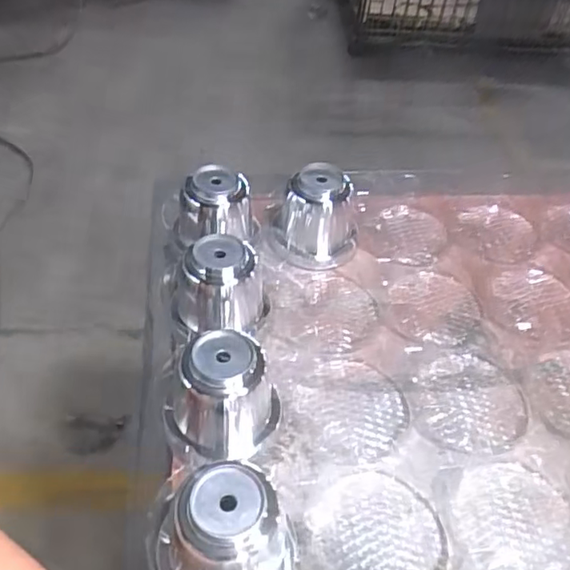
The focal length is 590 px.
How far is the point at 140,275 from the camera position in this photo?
158.1 cm

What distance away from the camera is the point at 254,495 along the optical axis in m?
0.351

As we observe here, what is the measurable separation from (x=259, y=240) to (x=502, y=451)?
0.310 metres

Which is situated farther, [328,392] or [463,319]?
[463,319]

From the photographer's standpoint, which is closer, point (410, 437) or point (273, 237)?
point (410, 437)

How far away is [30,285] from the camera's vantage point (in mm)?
1591

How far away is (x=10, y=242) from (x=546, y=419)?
1.520 metres

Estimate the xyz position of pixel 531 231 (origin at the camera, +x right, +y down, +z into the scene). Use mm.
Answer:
(283, -61, 677)

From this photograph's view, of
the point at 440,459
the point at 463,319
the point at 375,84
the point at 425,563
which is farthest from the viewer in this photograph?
the point at 375,84

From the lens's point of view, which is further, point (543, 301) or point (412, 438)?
point (543, 301)

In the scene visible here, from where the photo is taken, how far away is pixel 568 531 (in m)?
0.435

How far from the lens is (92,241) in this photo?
1637 mm

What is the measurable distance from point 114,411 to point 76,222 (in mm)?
614

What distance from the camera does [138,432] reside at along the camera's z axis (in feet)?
3.959

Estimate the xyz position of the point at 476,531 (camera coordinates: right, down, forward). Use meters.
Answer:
(0.140, 0.180, 0.430)

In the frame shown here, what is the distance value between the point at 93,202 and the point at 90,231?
33.9 centimetres

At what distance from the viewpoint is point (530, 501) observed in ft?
1.470

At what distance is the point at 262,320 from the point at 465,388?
0.189 metres

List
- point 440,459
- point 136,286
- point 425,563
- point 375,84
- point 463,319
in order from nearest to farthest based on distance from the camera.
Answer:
point 425,563
point 440,459
point 463,319
point 136,286
point 375,84

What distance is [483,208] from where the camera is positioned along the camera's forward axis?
69.4 cm

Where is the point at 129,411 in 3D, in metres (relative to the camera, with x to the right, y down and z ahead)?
(-0.329, 0.268, 1.245)

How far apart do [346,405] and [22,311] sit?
1237 mm

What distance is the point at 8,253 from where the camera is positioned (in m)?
1.625
